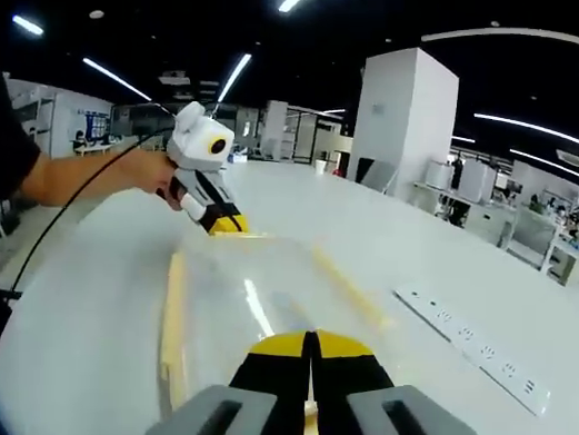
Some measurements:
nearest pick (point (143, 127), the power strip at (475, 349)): the power strip at (475, 349)
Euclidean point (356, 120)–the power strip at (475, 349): 12.4ft
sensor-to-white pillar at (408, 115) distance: 8.0ft
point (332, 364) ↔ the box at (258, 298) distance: 0.7ft
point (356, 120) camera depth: 11.3ft
